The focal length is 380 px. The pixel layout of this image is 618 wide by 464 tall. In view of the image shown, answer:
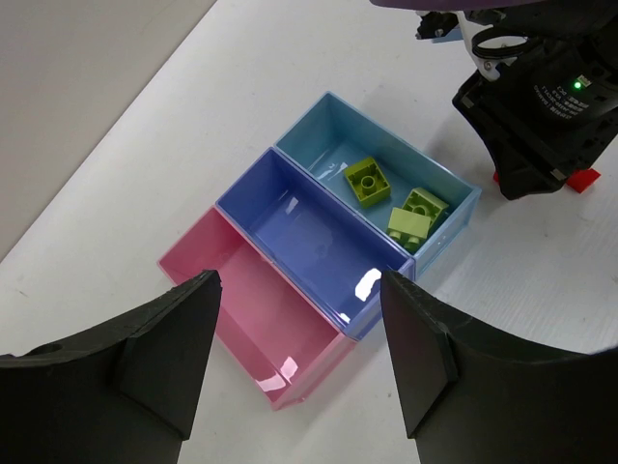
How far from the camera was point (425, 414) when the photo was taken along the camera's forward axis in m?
0.089

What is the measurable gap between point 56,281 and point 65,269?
17 mm

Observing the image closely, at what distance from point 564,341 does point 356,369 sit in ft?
0.553

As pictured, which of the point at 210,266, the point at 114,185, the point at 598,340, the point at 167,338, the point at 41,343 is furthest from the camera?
the point at 114,185

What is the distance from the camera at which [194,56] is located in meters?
0.514

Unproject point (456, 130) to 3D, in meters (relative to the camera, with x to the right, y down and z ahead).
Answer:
(0.147, -0.108, 0.382)

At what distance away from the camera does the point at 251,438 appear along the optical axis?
33.3 centimetres

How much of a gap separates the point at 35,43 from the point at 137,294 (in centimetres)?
28.3

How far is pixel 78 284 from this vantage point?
437 millimetres

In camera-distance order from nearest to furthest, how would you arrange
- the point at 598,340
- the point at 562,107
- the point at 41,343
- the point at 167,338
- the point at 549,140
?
the point at 167,338 < the point at 562,107 < the point at 549,140 < the point at 598,340 < the point at 41,343

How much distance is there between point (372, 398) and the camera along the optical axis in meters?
0.320

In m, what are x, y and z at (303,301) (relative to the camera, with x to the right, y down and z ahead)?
(-0.008, 0.060, 0.360)

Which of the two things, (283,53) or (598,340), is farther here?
(283,53)

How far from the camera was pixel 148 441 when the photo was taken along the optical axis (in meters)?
0.086

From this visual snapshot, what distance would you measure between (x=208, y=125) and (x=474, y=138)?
308mm

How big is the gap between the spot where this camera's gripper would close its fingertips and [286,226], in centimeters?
24.4

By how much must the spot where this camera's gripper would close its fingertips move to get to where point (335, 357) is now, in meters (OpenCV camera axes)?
(0.025, 0.083, 0.164)

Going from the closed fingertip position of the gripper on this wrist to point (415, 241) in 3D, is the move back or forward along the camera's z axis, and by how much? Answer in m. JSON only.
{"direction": "forward", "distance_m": 0.152}

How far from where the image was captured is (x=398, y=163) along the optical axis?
35.1cm

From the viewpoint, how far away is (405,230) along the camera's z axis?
30.2 cm

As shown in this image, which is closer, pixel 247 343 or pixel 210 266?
pixel 247 343

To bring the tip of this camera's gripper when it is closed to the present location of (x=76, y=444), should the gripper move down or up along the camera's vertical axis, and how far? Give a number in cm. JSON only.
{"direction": "down", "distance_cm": 2.0}

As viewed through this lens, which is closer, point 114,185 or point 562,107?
point 562,107

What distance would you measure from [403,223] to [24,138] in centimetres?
43.2

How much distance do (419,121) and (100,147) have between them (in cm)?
40.9

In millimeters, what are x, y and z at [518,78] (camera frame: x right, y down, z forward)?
(134, -103, 244)

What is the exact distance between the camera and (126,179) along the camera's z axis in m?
0.472
